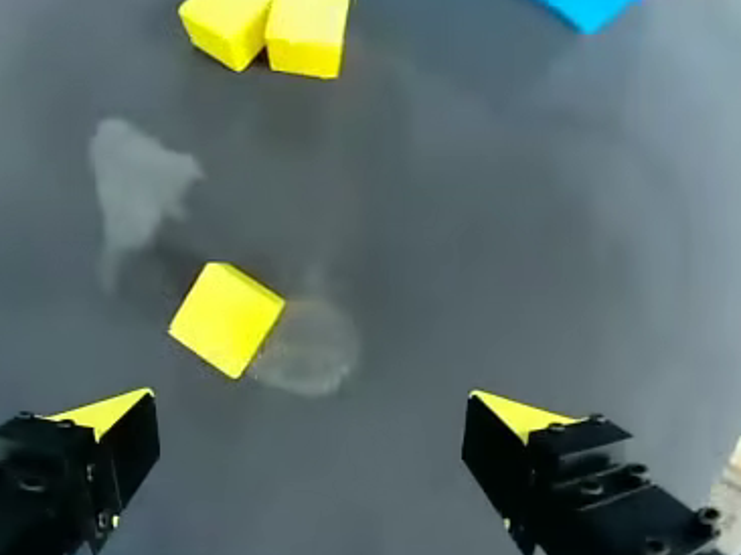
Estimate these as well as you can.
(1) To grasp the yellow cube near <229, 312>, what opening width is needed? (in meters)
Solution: 0.031 meters
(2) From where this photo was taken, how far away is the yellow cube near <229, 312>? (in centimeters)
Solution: 14.5 centimeters
